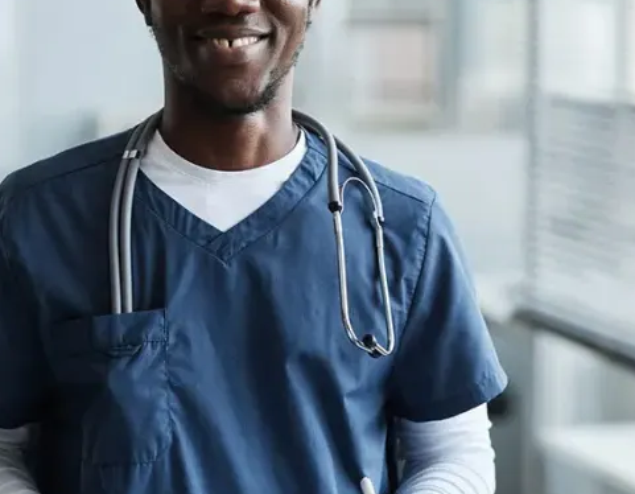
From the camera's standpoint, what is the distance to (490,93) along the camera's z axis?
716 centimetres

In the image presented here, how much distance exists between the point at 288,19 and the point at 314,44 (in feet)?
18.7

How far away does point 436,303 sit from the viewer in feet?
4.98

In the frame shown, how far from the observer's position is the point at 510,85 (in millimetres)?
7126

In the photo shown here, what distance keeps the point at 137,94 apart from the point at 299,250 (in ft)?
20.1

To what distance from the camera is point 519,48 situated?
703 centimetres

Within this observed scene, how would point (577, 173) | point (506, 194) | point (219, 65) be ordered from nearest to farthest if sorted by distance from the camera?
point (219, 65) → point (577, 173) → point (506, 194)

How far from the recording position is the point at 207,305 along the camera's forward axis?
1.44 metres

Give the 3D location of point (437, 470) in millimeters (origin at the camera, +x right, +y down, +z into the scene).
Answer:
(102, 190, 1525)

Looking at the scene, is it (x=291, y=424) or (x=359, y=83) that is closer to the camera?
(x=291, y=424)

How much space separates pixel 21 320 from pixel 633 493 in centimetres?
192

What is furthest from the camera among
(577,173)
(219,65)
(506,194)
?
(506,194)

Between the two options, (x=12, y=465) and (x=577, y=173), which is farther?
(x=577, y=173)

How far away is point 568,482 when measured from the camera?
561 centimetres

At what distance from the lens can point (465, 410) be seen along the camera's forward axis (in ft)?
4.99

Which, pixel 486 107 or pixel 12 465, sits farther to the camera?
pixel 486 107

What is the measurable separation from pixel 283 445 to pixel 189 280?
0.50ft

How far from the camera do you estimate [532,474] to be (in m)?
3.57

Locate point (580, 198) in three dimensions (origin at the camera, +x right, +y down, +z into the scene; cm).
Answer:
(50, -9, 342)

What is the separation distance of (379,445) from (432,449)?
0.24ft

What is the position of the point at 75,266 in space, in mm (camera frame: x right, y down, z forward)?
(-197, 16, 1444)

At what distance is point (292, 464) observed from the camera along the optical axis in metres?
1.44

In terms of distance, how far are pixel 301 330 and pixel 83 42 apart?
614 cm
